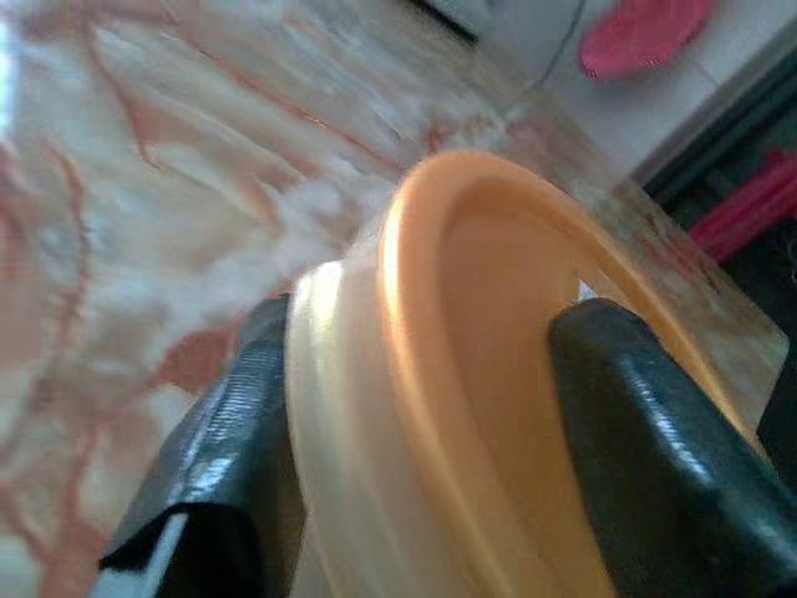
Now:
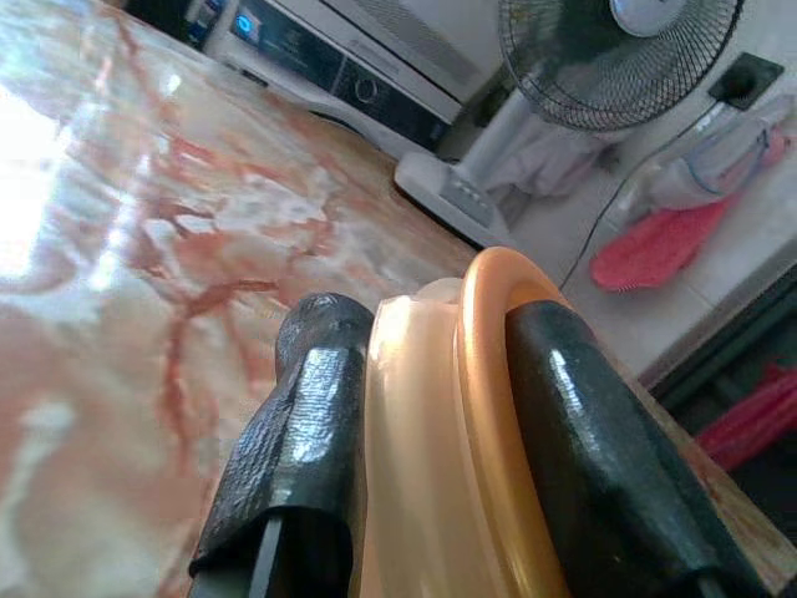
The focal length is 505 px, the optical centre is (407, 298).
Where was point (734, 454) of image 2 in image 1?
[728, 245]
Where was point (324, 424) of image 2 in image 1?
on the gripper
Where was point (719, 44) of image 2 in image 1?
out of view
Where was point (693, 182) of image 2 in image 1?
out of view
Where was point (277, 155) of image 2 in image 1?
out of view
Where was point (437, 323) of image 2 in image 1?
moved
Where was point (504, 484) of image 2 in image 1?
moved
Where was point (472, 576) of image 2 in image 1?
moved
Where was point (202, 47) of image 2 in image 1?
out of view
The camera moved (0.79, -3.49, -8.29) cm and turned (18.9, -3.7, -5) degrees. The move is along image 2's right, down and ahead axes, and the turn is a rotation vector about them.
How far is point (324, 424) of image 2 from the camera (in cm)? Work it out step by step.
In image 1: it moves with the camera, so can't triangulate
Estimated depth ≈ 6.5 cm
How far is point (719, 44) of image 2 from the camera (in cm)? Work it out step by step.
In image 1: out of view, so can't triangulate
Estimated depth ≈ 62.5 cm
